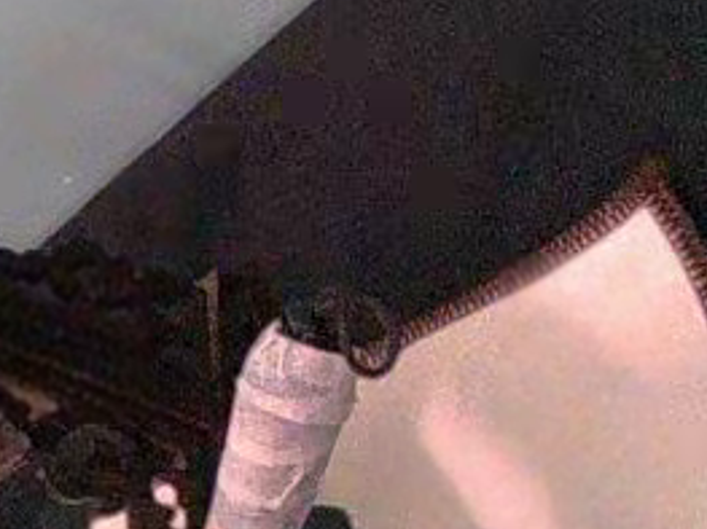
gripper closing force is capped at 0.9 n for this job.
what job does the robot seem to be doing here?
it might be handling a dark piece that looks like cloth with a stitched edge, but the exact task isn't clear from this one shot.
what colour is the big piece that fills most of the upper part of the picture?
it's a very dark, almost black colour.
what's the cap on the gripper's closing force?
0.9 n
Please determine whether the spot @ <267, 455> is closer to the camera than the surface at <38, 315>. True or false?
True.
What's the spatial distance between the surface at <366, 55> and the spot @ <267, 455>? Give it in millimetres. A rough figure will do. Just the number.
215
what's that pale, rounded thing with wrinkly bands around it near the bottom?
it looks like a stick or finger shape wrapped in whitish tape, though i can't tell what's underneath.
